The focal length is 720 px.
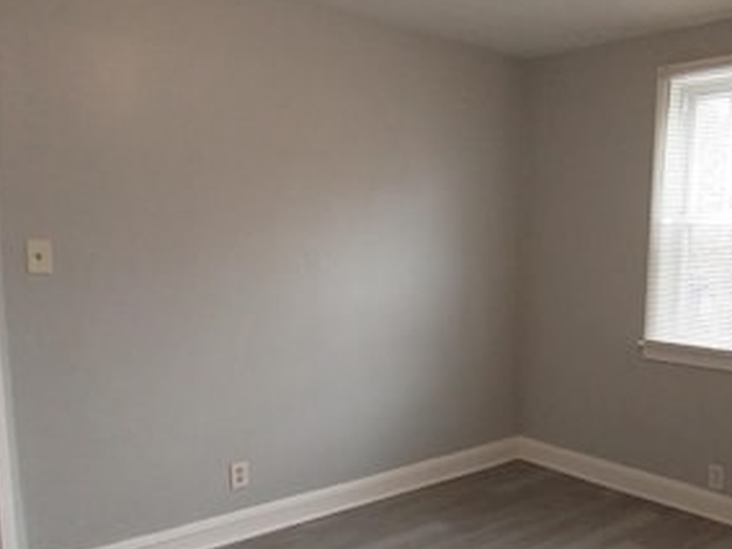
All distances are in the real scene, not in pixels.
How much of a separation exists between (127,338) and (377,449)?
153 cm

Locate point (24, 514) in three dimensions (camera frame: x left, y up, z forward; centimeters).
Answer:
(133, -97, 296)

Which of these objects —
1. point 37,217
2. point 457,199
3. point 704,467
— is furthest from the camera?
point 457,199

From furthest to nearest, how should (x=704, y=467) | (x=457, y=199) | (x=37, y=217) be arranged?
1. (x=457, y=199)
2. (x=704, y=467)
3. (x=37, y=217)

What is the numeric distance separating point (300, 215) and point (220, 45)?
823 millimetres

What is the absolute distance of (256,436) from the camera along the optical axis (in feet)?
11.8

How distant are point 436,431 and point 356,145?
5.72 ft

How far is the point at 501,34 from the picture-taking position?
4.08 metres

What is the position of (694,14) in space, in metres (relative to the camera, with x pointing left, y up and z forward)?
(-1.64, 1.27, 3.52)

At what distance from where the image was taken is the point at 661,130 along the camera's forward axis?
384 centimetres

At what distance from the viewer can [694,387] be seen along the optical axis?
367cm

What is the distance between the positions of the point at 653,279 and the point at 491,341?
112cm

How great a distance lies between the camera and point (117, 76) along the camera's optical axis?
319 centimetres

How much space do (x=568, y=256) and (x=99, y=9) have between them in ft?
9.03

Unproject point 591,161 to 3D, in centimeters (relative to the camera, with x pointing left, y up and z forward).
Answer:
(-136, 66, 422)

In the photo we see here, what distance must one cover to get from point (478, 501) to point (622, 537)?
87cm

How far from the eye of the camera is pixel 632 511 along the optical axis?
3675 mm

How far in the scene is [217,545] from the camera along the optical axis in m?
3.44

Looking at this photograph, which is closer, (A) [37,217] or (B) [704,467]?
(A) [37,217]

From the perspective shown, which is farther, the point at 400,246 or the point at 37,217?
the point at 400,246

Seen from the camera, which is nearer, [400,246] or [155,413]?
[155,413]

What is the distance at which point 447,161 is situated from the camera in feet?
14.0

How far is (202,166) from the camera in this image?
340cm
